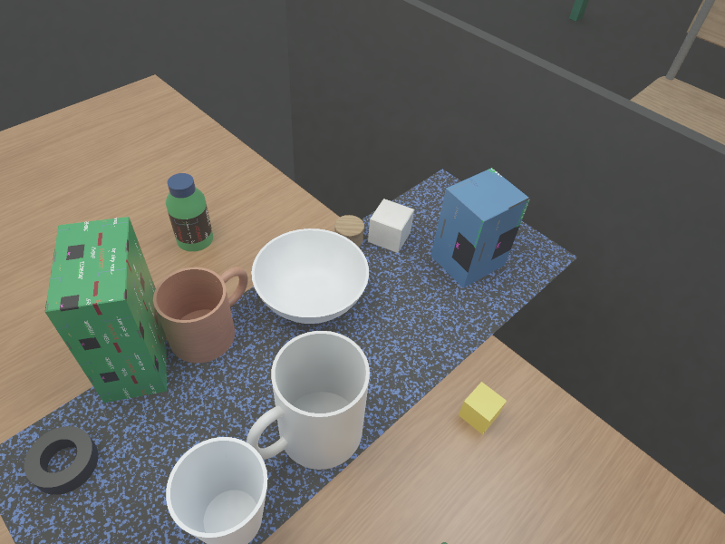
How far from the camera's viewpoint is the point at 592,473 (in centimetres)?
53.8

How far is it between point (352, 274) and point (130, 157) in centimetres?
40.9

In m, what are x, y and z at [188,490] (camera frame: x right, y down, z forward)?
(-0.146, 0.183, 0.455)

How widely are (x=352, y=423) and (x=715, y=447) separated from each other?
72.0 cm

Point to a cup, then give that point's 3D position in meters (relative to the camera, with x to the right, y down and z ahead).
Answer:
(218, 491), at (-0.131, 0.201, 0.499)

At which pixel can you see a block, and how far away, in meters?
(481, 407), 0.544 meters

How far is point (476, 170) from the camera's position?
37.34 inches

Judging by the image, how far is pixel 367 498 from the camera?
511 millimetres

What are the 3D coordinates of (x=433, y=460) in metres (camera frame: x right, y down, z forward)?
(0.070, 0.186, 0.538)

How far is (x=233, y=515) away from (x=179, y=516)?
8.0cm

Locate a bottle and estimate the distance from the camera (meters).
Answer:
(188, 213), 0.650 meters

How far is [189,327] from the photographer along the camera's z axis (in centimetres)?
54.3

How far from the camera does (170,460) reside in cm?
52.4

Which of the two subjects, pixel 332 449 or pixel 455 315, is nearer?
pixel 332 449

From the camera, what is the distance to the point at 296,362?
1.686 feet

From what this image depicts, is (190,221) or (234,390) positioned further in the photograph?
(190,221)

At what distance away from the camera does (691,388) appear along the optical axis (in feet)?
2.804

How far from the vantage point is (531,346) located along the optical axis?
1084mm

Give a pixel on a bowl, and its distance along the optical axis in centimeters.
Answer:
(310,275), 67.8 centimeters

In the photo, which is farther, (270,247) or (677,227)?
(677,227)

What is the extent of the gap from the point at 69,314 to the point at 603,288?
0.763m
